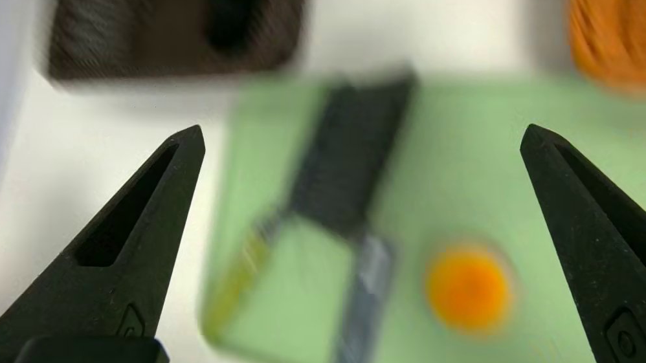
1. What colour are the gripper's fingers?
The gripper's fingers are black.
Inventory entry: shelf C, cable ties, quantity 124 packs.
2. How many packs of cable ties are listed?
The entry lists 124 packs of cable ties.
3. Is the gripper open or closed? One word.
Open
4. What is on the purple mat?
The mat is green, not purple.
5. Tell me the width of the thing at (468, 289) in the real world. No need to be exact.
Approximately 56 millimetres.
